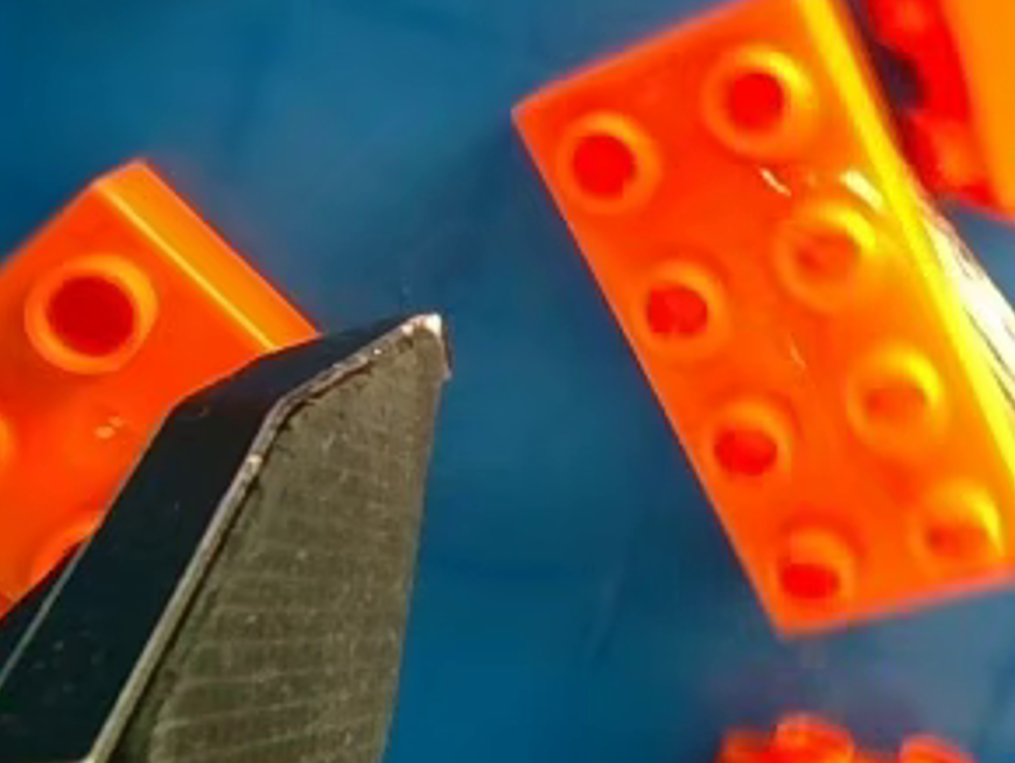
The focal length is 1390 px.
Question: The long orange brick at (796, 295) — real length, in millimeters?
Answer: Approx. 61 mm

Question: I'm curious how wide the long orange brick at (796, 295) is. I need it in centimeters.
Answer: Approx. 3.3 cm

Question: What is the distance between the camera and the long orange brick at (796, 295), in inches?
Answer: Approx. 5.0 in

